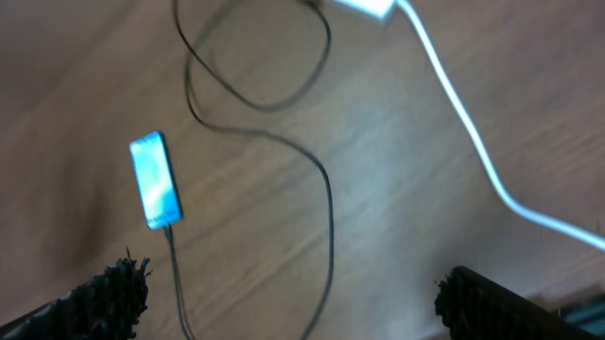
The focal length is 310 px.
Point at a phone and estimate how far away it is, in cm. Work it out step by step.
Position in the image: (147, 147)
Edge pixels: (144, 137), (166, 225)
Size in the image = sqrt((166 - 144)^2 + (225 - 137)^2) = 91 px
True size: about 16.1 cm
Depth = focal length * true size / size in the image = 310 * 16.1 / 91 = 54.8 cm
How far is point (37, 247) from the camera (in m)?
0.64
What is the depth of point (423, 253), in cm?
38.9
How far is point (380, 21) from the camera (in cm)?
41.8
